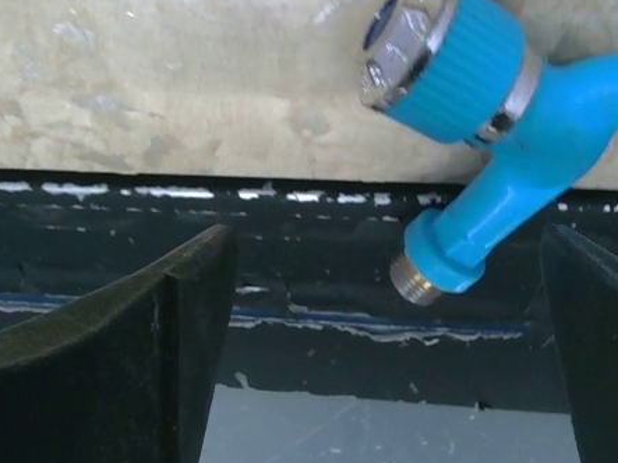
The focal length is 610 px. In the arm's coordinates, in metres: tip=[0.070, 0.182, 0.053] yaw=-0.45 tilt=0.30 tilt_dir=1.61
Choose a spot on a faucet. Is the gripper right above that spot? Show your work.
Faucet: at (461, 82)
Going straight down, the gripper lands at: (414, 134)
Offset right in the image ~ 0.014 m
Offset up in the image ~ 0.037 m
Image right, in the arm's axes = (cos(yaw), sin(yaw)) = (cos(-0.45), sin(-0.45)) = (0.900, -0.435)
Image up, in the arm's axes = (-sin(yaw), cos(yaw)) = (0.435, 0.900)
Move = offset right * image right + offset up * image up = 0.014 * (0.900, -0.435) + 0.037 * (0.435, 0.900) = (0.029, 0.027) m
Goal = tip + move = (0.070, 0.182) + (0.029, 0.027) = (0.099, 0.209) m
Length of the move = sqrt(0.029**2 + 0.027**2) = 0.040 m
Lined up (within 0.02 m)? 0.040 >= 0.02, so no
